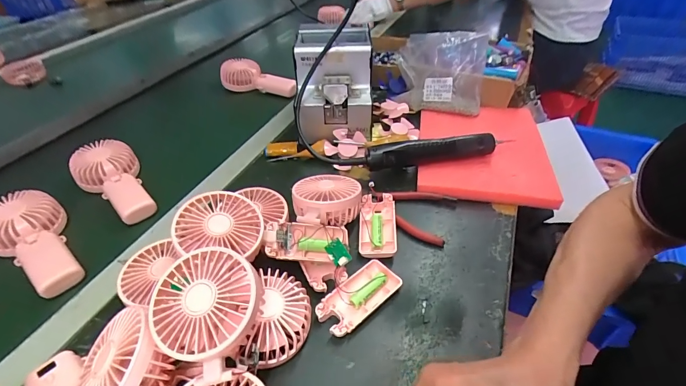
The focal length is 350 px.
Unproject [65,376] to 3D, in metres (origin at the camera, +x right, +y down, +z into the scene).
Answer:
(-0.250, 0.165, 0.319)

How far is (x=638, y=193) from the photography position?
1.089 feet

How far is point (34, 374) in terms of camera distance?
320 mm

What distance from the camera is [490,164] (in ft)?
1.73

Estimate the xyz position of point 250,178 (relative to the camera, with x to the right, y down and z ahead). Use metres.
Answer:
(-0.145, -0.023, 0.558)

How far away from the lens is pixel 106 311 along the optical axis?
379 mm

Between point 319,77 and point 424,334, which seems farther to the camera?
point 319,77

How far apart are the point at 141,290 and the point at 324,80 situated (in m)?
0.38

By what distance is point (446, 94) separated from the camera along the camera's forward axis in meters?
0.62

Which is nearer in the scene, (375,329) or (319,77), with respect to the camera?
(375,329)

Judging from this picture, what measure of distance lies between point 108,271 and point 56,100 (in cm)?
67.5

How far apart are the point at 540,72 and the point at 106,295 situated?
109.4 cm

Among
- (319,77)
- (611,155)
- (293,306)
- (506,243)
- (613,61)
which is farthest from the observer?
(613,61)

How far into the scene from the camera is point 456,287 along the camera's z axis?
401mm

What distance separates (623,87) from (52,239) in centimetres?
223.0

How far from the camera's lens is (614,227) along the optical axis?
0.33 m

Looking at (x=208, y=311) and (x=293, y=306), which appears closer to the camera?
(x=208, y=311)

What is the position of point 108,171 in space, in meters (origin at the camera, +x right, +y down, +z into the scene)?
(-0.347, -0.032, 0.525)

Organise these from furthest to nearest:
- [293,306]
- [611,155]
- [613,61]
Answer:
[613,61] → [611,155] → [293,306]

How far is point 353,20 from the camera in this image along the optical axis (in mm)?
1013

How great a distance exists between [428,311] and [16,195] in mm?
541

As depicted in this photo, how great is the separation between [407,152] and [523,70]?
12.94 inches

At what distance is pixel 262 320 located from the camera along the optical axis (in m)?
0.32
